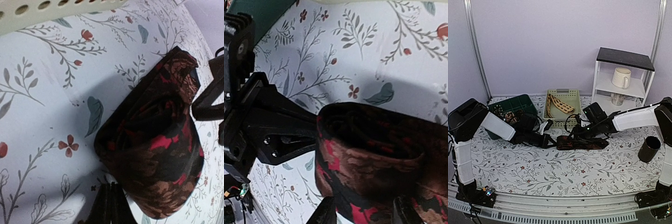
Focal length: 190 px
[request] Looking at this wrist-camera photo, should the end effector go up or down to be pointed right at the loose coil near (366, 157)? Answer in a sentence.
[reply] Seen from the hand camera, aiming at the loose coil near (366, 157) calls for a shift up.
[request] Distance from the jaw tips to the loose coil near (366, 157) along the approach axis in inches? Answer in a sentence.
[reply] The forward distance from the fingertips along the gripper's axis to the loose coil near (366, 157) is 0.7 inches.
